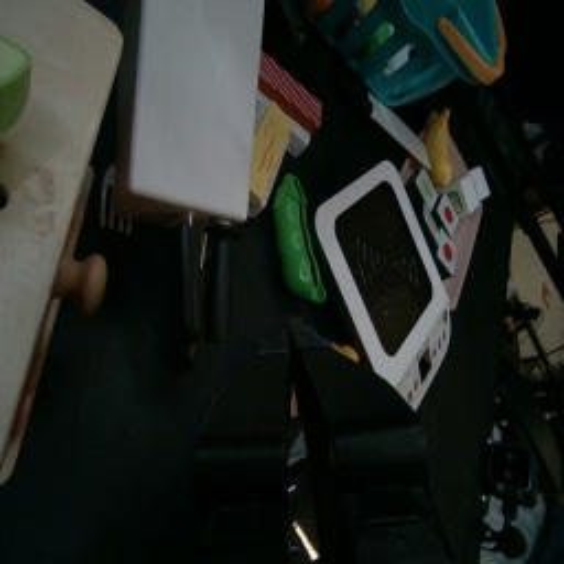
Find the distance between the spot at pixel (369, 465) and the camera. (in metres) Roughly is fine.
about 0.07 m

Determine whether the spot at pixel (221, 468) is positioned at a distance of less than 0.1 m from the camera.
yes

